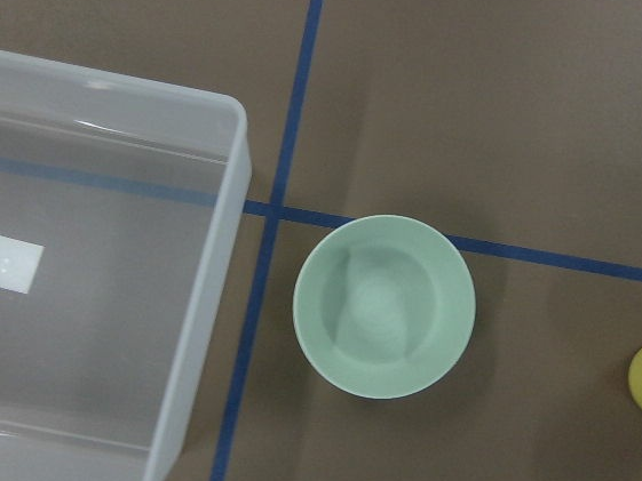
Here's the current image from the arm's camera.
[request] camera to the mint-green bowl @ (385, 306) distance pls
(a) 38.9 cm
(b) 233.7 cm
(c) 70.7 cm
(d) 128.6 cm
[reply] a
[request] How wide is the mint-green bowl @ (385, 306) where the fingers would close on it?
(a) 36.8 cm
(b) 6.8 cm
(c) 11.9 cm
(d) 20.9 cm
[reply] c
